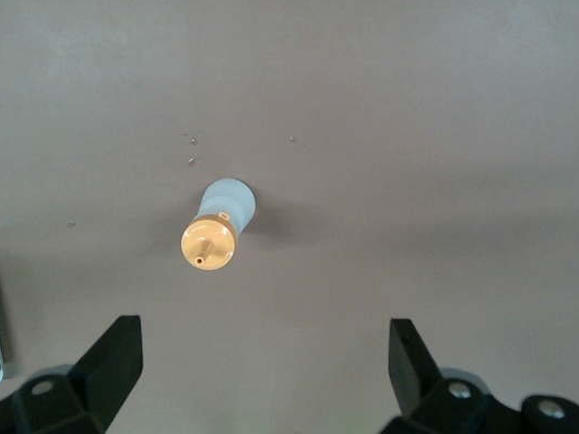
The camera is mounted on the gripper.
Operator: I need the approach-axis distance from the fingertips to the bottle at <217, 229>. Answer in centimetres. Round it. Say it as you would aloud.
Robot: twenty-three centimetres
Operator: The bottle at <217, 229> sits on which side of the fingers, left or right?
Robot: left
